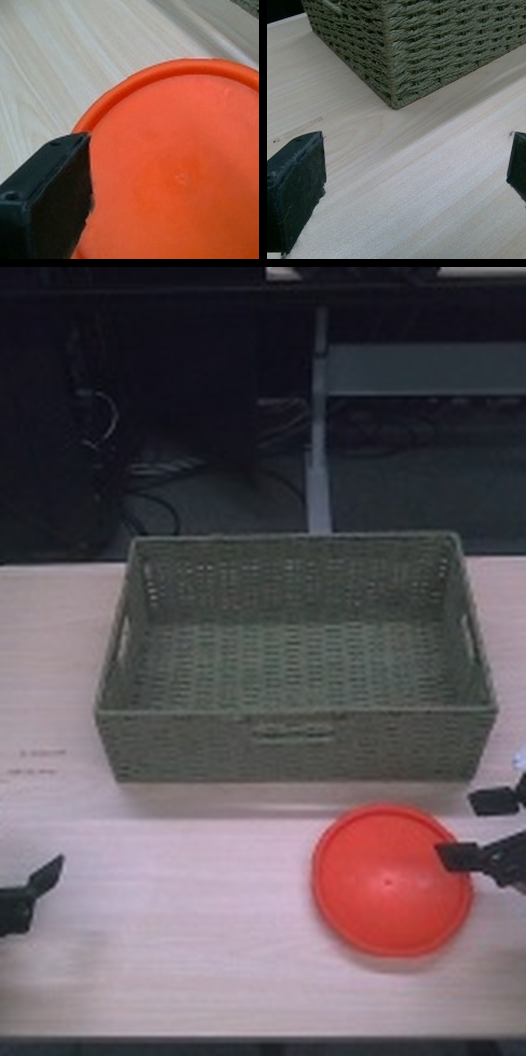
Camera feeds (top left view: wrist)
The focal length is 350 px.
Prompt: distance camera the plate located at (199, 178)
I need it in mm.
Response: 191 millimeters from the camera.

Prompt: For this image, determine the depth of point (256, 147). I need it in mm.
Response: It's about 180 millimeters away.

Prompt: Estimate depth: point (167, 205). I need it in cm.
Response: Roughly 19 centimeters.

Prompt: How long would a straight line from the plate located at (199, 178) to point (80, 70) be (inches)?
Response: Close to 6 inches.

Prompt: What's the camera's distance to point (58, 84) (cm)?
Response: It's roughly 29 centimeters from the lens.

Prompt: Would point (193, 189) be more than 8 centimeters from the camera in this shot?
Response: yep

